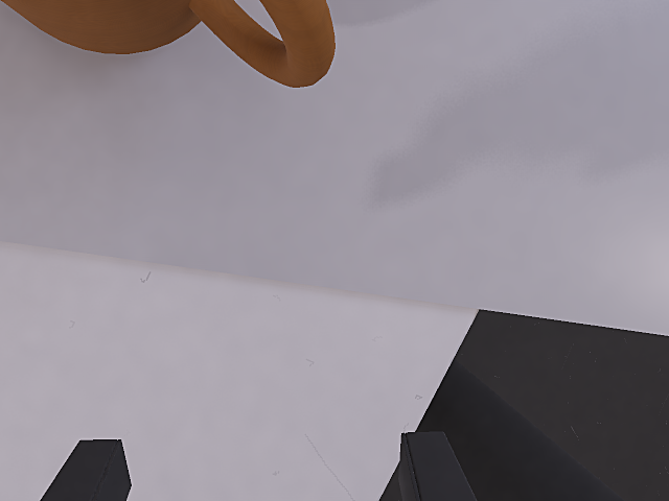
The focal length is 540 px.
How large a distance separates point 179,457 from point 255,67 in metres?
0.135

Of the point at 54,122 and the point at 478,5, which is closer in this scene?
the point at 54,122

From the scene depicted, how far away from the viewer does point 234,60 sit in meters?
0.171

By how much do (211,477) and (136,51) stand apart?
14.7 cm

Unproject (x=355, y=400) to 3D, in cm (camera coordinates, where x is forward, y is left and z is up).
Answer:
(20.1, -0.8, -5.5)

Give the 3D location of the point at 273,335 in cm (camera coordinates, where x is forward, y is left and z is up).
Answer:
(19.1, 2.2, -3.0)

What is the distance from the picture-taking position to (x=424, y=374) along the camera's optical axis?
0.205 metres

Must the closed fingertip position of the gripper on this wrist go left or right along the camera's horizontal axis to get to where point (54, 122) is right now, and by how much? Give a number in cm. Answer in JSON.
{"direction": "left", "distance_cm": 7.2}

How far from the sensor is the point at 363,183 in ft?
0.613

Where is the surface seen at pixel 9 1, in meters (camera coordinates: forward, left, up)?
(0.119, 0.073, 0.056)

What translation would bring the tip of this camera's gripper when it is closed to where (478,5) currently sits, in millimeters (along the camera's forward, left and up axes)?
(83, -62, 122)

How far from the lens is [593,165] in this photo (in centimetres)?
20.4

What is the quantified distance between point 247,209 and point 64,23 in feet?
0.247

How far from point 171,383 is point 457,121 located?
0.439ft

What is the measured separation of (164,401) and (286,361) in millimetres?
44

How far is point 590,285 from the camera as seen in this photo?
0.212 metres

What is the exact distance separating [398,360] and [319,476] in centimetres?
5.3

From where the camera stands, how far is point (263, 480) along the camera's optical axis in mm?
199

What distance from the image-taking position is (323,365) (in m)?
0.196

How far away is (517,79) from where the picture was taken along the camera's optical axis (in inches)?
7.58

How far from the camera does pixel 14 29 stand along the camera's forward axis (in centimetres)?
15.7
